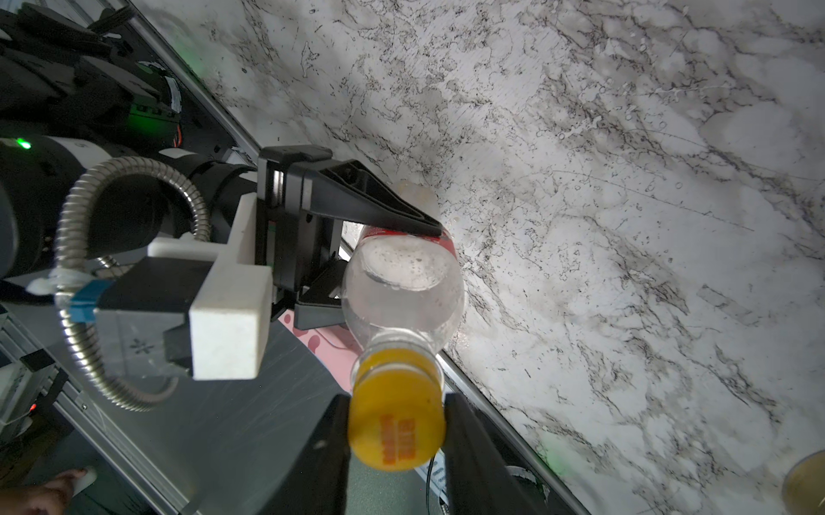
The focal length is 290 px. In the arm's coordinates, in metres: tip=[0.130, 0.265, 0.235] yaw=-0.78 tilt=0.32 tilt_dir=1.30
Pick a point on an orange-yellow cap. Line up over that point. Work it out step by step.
Orange-yellow cap: at (396, 410)
Spot straight below the gripper: (403, 414)
Gap right in the image ≈ 0.001 m
Gap up in the image ≈ 0.013 m
Image right, in the arm's axes = (cos(yaw), sin(yaw)) = (cos(-0.78), sin(-0.78)) = (0.711, -0.703)
Image up, in the arm's axes = (-sin(yaw), cos(yaw)) = (0.703, 0.711)
Move = gap right × image right + gap up × image up = 0.001 × (0.711, -0.703) + 0.013 × (0.703, 0.711) = (0.010, 0.009) m
Goal = tip + move = (0.130, 0.265) + (0.010, 0.009) = (0.140, 0.274) m
Length of the move = √(0.010² + 0.009²) = 0.013 m
Lined up before moving (within 0.02 m)? 0.013 < 0.02, so yes
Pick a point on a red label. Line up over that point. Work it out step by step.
Red label: at (371, 231)
Spot straight below the gripper: (403, 414)
Gap right in the image ≈ -0.030 m
Gap up in the image ≈ 0.046 m
Image right, in the arm's axes = (cos(yaw), sin(yaw)) = (cos(-0.78), sin(-0.78)) = (0.711, -0.703)
Image up, in the arm's axes = (-sin(yaw), cos(yaw)) = (0.703, 0.711)
Move = gap right × image right + gap up × image up = -0.030 × (0.711, -0.703) + 0.046 × (0.703, 0.711) = (0.011, 0.054) m
Goal = tip + move = (0.130, 0.265) + (0.011, 0.054) = (0.141, 0.319) m
Length of the move = √(0.011² + 0.054²) = 0.055 m
Lined up before moving (within 0.02 m)? 0.055 ≥ 0.02, so no
